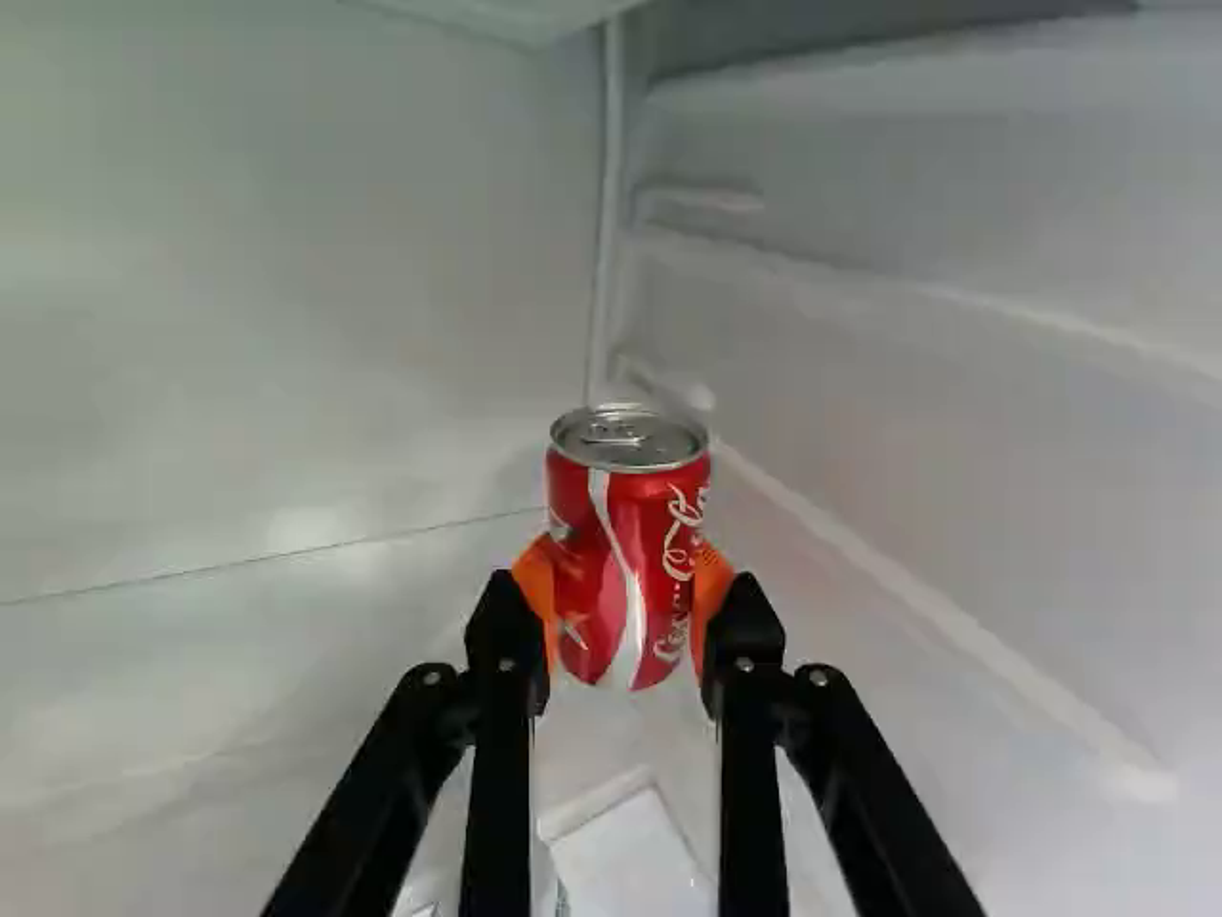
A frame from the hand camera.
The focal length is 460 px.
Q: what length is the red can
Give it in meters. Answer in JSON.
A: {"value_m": 0.099}
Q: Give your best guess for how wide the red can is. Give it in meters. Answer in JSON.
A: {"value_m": 0.050}
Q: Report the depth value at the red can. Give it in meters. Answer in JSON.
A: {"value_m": 0.135}
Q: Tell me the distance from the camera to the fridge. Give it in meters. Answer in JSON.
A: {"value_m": 0.190}
